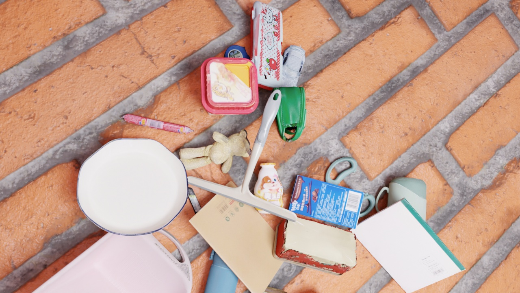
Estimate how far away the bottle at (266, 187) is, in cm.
81.3
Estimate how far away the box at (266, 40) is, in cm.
84.1
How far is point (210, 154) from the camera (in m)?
0.772
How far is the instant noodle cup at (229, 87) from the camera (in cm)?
79.0
